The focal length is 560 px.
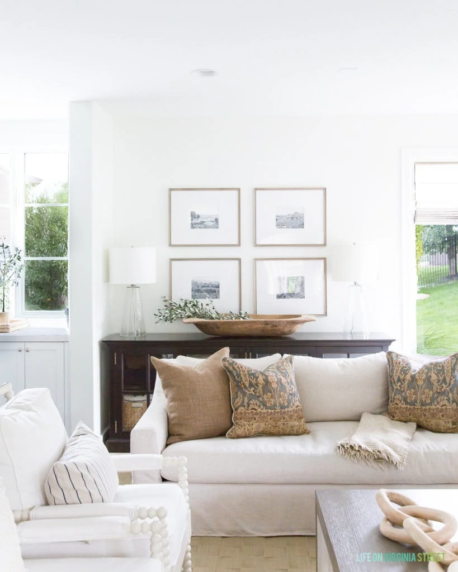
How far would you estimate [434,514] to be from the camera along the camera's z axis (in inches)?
73.0

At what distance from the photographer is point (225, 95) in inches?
156

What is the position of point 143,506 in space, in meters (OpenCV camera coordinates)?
(-0.30, 0.78, 1.98)

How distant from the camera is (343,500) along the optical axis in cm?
217

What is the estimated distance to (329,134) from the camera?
4.57 m

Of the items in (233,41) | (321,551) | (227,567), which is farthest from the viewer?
(233,41)

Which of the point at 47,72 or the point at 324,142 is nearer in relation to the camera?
the point at 47,72

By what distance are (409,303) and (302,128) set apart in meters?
1.69

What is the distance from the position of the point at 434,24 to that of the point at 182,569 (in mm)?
2836

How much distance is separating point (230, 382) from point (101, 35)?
1.96 metres

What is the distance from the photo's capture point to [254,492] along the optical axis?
276cm

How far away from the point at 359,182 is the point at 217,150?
3.93 ft

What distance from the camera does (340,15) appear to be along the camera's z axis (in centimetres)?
270

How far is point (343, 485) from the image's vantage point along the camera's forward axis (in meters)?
2.74

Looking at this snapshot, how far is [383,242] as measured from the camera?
458cm

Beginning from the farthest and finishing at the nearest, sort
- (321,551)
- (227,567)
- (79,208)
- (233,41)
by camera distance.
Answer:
(79,208) > (233,41) > (227,567) > (321,551)

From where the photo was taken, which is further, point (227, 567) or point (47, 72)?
point (47, 72)

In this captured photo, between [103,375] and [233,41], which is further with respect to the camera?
[103,375]

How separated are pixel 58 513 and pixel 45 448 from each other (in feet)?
0.93

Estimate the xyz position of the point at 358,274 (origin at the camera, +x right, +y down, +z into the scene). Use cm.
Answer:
(98, -9, 423)

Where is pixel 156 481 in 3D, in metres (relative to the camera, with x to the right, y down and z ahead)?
(-0.36, 0.97, 2.79)

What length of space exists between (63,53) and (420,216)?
3030 millimetres

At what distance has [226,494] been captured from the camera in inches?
109
